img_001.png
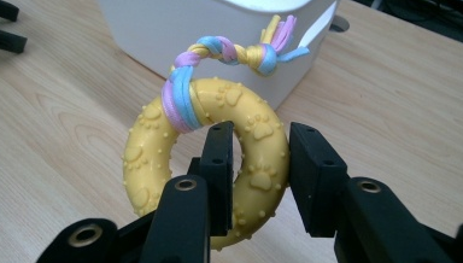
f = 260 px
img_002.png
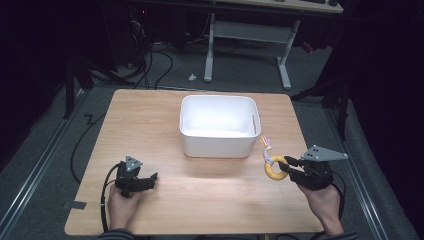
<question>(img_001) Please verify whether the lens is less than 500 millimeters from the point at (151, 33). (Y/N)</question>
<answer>Y.</answer>
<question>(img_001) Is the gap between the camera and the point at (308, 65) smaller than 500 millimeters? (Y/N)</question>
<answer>Y.</answer>
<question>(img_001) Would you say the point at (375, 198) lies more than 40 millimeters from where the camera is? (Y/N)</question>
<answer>Y.</answer>
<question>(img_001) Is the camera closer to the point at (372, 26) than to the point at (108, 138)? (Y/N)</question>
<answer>N.</answer>
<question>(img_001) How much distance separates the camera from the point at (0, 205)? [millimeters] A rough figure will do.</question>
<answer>246 millimeters.</answer>
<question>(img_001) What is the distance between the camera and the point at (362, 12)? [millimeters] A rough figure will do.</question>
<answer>443 millimeters.</answer>
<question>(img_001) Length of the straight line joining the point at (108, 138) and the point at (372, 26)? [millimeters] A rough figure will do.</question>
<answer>424 millimeters.</answer>
